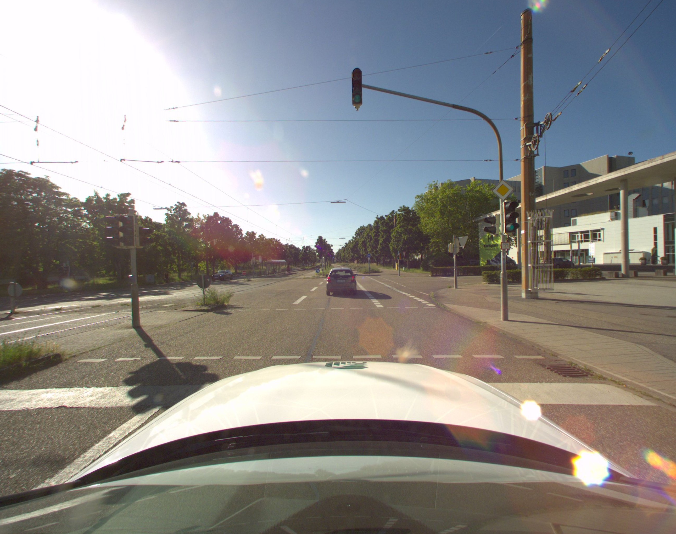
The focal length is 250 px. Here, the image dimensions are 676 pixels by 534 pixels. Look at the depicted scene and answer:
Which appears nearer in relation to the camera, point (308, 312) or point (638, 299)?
point (308, 312)

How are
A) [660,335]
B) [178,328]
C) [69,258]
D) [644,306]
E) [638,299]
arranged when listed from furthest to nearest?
[69,258]
[638,299]
[644,306]
[178,328]
[660,335]

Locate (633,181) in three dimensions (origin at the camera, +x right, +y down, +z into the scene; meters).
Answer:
(24.64, -7.00, 20.67)

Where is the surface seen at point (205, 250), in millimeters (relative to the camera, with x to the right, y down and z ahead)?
(-27978, -3453, 54290)

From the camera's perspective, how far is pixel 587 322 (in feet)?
20.1

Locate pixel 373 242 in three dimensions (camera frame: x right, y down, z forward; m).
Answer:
(8.92, -6.14, 62.97)

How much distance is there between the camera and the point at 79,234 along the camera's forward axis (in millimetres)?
29168

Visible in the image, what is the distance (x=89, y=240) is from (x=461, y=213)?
50.3m

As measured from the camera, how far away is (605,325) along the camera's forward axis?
5.80 metres

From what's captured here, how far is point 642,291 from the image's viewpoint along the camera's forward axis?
1232 cm

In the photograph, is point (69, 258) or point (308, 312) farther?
point (69, 258)

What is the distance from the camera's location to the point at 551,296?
35.3 ft

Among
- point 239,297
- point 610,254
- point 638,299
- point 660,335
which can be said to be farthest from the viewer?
point 610,254

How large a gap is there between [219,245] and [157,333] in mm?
54433

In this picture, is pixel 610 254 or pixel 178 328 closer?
pixel 178 328

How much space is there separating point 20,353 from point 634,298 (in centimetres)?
1754

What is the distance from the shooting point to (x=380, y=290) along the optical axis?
16.5 meters

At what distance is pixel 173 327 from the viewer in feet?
23.5

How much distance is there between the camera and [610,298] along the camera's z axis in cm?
983

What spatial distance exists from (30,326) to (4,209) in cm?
2955

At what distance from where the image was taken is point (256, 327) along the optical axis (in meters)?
6.86

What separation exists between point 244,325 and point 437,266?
34.3m

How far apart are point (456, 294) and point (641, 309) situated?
626 cm
